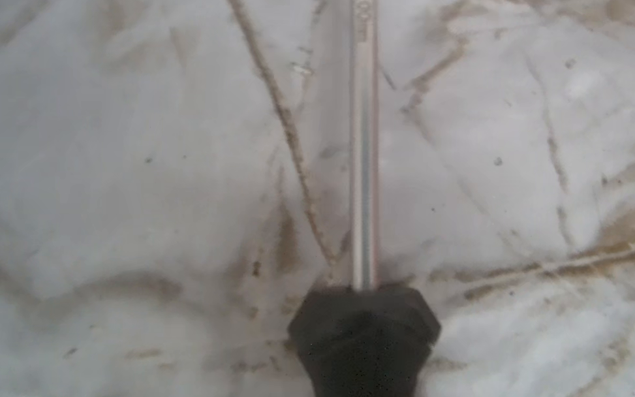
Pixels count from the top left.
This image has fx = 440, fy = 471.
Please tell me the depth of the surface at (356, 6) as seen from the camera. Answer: ~97 millimeters
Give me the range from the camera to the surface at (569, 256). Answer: ~95 millimeters
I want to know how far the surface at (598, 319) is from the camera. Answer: ~93 millimeters
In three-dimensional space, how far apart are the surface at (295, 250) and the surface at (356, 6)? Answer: ~52 millimeters
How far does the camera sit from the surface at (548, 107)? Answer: ~97 millimeters
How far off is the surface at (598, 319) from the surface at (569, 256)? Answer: ~15 millimeters
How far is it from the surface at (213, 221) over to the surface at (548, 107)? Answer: ~80 millimeters
